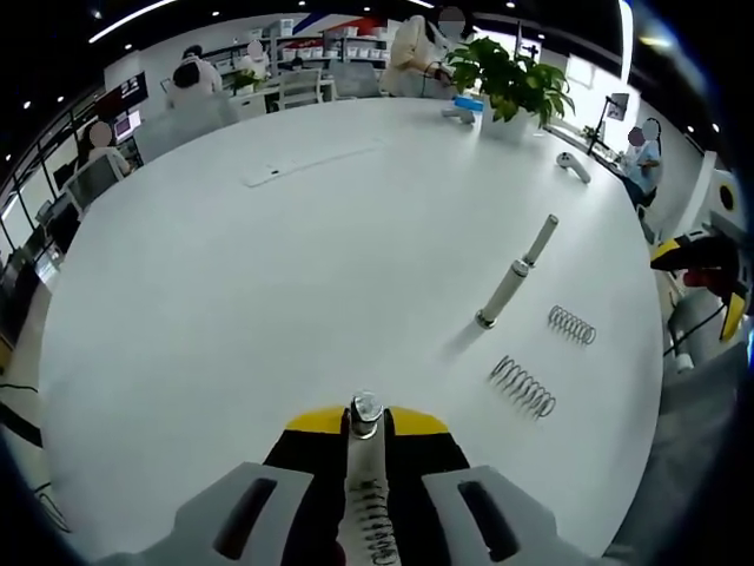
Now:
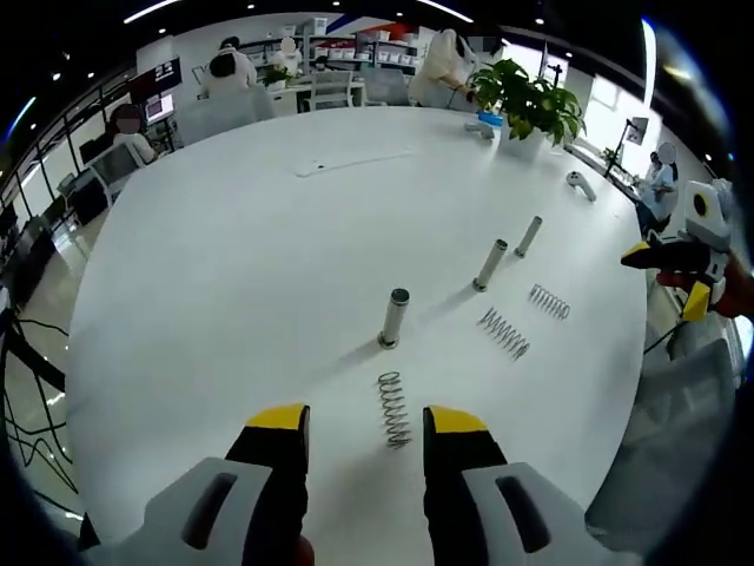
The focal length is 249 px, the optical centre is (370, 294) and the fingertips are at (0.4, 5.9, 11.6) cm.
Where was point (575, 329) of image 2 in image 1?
[601, 356]
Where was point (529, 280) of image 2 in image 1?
[545, 300]
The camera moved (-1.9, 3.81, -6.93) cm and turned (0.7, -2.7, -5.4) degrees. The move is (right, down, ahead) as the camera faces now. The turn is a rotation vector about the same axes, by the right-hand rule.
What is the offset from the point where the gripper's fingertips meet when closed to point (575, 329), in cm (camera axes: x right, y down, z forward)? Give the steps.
Same point in image 1: (601, 356)
Lens distortion: too large to triangulate
Depth ≈ 21.0 cm
Right of the camera ≈ 23.3 cm
Down from the camera ≈ 4.0 cm
From the fingertips = (right, down, depth) − fingertips = (23.3, 4.0, 21.0) − (0.4, 5.9, 11.6) = (22.9, -1.9, 9.4) cm
Between the fingers? no
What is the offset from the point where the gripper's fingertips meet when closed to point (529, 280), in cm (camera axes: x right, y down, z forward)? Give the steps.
Same point in image 1: (545, 300)
Lens distortion: too large to triangulate
Depth ≈ 25.2 cm
Right of the camera ≈ 18.9 cm
Down from the camera ≈ -1.7 cm
From the fingertips = (right, down, depth) − fingertips = (18.9, -1.7, 25.2) − (0.4, 5.9, 11.6) = (18.5, -7.6, 13.6) cm
Between the fingers? no
